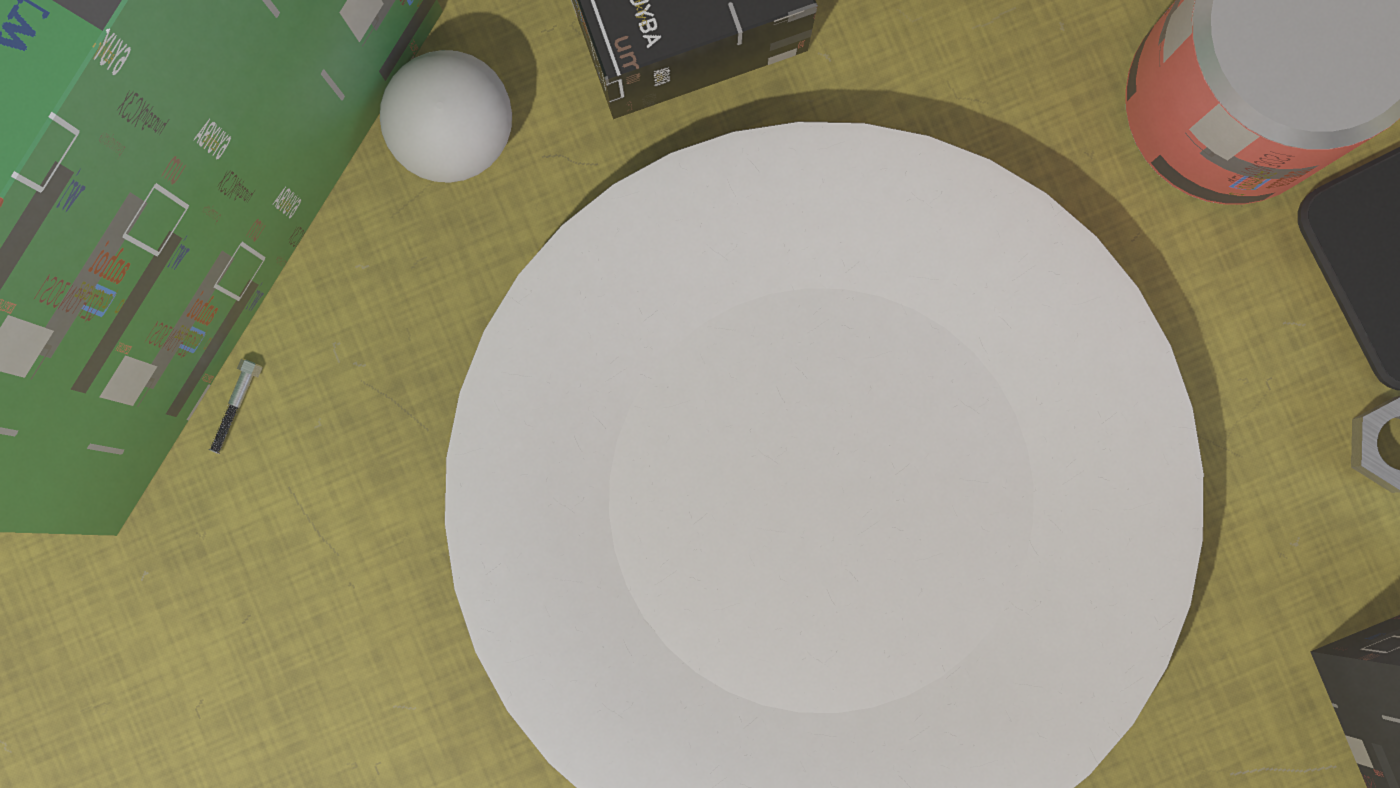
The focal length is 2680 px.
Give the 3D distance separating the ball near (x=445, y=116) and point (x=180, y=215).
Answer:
13.6cm.
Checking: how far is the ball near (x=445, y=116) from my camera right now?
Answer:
79.1cm.
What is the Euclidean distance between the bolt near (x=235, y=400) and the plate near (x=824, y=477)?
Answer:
18.2cm.
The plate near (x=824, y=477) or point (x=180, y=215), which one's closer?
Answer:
Point (x=180, y=215).
